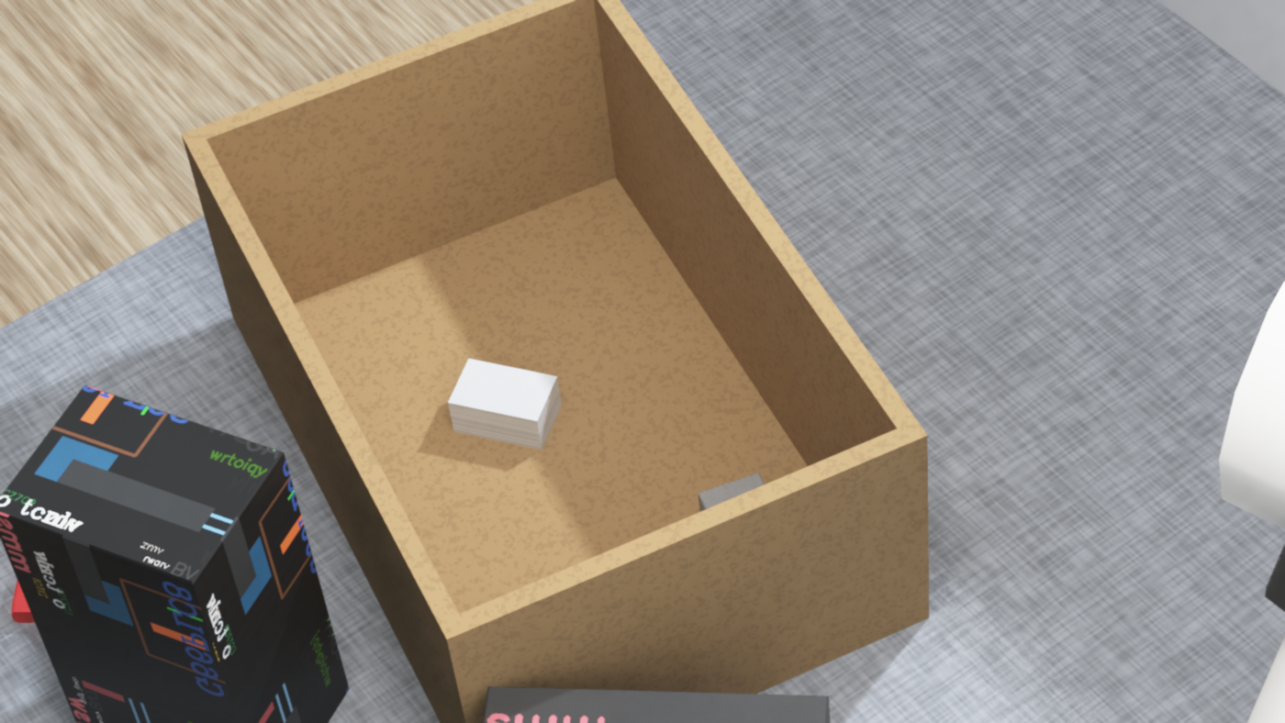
Tell me the distance between the camera and the block at <505, 404>.
~4.2 ft.
Checking: how far is pixel <654, 240> from the block at <505, 404>?
~0.4 ft.
checking depth order, pixel <654, 240> or pixel <217, 598> nearer the camera?
Pixel <217, 598>.
Looking at this photo, what's the depth of pixel <321, 328>?
~4.4 ft.
how far between pixel <119, 535> and pixel <287, 686>
~0.4 ft.
